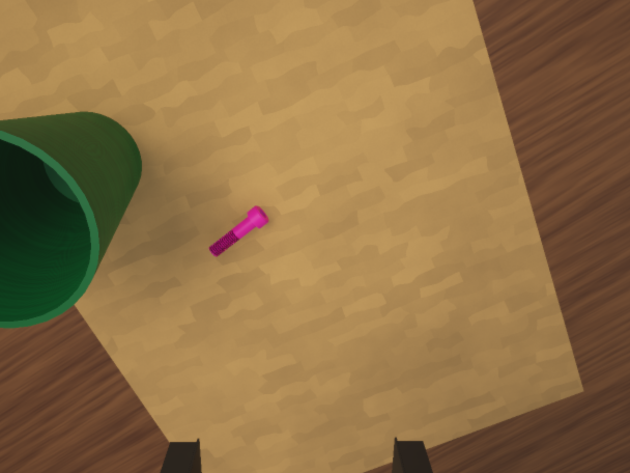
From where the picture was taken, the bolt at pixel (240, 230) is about 311 mm away.
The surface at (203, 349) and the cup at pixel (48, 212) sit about 129 mm from each other.
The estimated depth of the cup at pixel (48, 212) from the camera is 285 mm.
